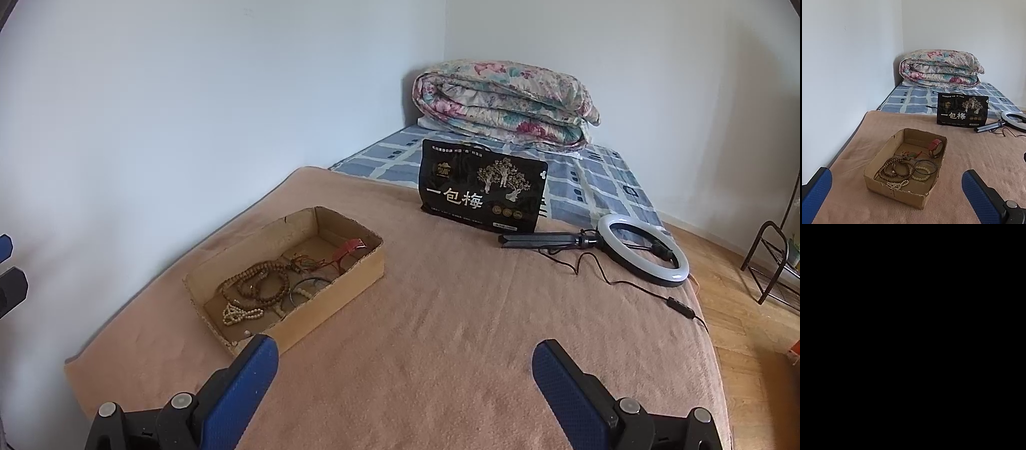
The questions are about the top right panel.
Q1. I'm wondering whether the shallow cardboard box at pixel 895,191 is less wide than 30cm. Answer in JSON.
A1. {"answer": true}

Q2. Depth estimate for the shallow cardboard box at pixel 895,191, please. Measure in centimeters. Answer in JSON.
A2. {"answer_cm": 33.7}

